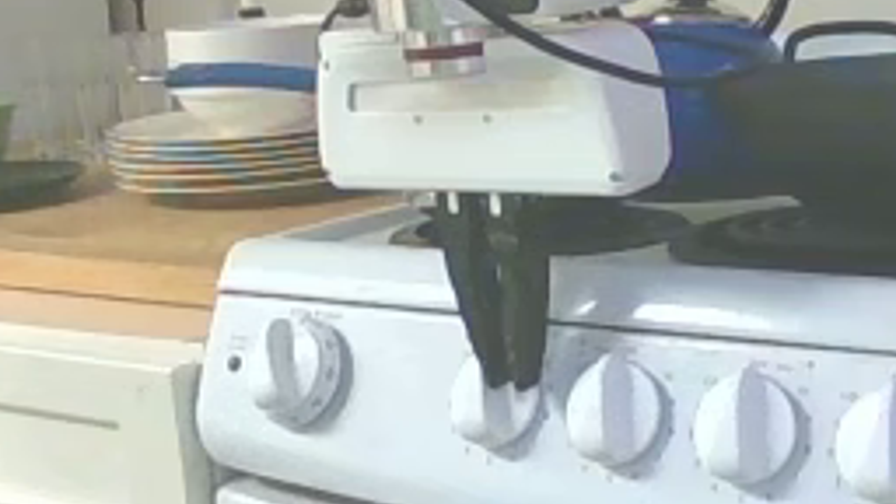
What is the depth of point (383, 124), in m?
0.677
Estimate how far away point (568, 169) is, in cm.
61.0
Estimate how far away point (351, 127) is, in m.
0.691
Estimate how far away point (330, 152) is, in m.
0.703
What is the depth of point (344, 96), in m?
0.690
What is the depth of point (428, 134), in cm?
65.9
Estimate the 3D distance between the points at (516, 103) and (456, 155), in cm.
4.7
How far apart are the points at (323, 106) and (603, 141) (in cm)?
18.1
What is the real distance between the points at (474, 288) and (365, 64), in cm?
12.1
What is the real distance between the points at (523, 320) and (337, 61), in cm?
15.9
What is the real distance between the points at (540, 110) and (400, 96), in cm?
9.1
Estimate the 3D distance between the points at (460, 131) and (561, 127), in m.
0.062
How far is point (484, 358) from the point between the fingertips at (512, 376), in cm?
1.7
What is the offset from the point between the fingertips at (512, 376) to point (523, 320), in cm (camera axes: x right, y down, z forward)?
0.7, -3.0, -1.6
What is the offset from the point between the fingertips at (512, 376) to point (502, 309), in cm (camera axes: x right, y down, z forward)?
-0.3, -3.5, -1.9
